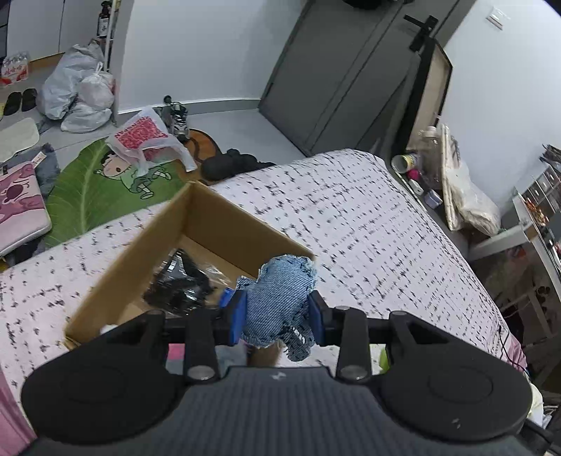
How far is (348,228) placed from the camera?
0.432m

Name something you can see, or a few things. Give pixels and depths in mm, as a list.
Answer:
- frayed denim plush [279,302]: 138 mm
- cardboard box [224,221]: 268 mm
- bed [368,227]: 465 mm

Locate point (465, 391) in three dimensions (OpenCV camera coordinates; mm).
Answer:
(46, 38, 42)

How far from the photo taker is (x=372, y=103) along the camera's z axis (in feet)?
3.401

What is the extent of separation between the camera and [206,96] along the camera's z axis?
121.0 centimetres

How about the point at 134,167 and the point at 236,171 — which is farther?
the point at 236,171

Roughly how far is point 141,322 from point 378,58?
127.7 centimetres

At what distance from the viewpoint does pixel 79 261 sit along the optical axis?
229 mm

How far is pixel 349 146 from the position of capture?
120.8 centimetres

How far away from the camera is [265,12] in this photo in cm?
93.7

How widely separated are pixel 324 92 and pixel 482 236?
1.000m

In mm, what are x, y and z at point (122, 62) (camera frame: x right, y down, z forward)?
(-635, -700, 752)

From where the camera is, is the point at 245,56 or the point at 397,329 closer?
the point at 397,329

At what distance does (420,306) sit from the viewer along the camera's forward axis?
392 millimetres

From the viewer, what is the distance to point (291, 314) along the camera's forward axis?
0.450 feet

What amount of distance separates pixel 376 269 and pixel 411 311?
0.094m

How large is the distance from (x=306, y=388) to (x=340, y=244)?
0.366 meters
